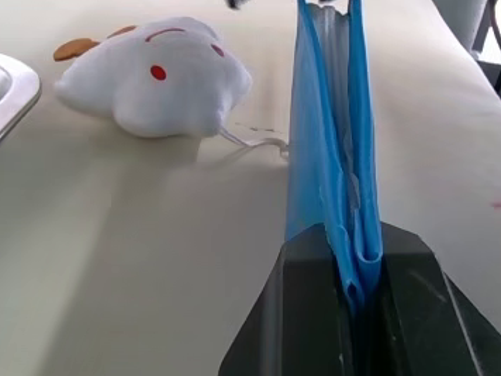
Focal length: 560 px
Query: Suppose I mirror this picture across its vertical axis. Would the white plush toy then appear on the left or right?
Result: right
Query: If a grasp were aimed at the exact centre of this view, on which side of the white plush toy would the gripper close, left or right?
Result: right
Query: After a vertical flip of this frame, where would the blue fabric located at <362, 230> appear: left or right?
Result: right
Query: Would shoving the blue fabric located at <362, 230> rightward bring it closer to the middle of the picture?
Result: no
